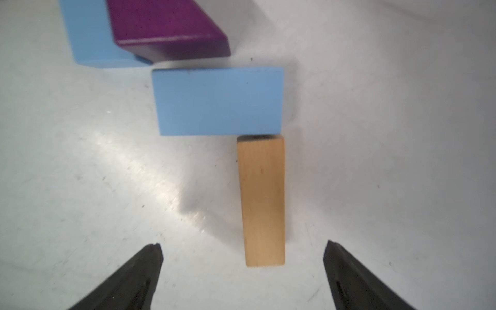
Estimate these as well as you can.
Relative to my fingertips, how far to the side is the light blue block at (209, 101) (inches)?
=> 0.6 in left
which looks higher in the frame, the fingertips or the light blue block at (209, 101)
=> The light blue block at (209, 101)
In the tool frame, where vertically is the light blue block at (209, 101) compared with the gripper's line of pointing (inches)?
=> 2.9 in up
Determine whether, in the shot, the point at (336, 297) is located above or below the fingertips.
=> Below
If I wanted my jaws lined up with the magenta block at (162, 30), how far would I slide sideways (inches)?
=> 1.1 in left
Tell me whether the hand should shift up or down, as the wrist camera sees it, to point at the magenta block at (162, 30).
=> Up
